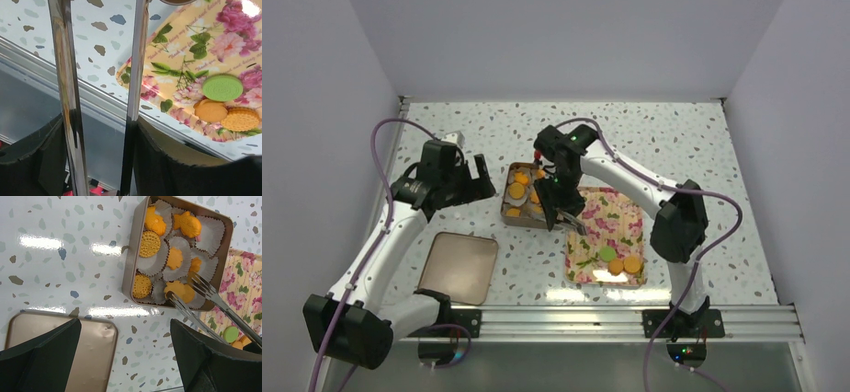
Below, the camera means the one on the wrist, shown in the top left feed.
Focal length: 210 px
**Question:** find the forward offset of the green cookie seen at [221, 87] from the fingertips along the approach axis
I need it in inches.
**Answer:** Something like 3.2 in.

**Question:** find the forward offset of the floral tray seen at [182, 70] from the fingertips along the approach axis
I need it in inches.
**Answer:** Something like 4.1 in.

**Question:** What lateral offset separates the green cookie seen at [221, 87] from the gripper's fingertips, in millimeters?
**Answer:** Something like 148 mm to the right.

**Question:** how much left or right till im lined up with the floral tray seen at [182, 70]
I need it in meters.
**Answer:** Looks like 0.103 m to the right.

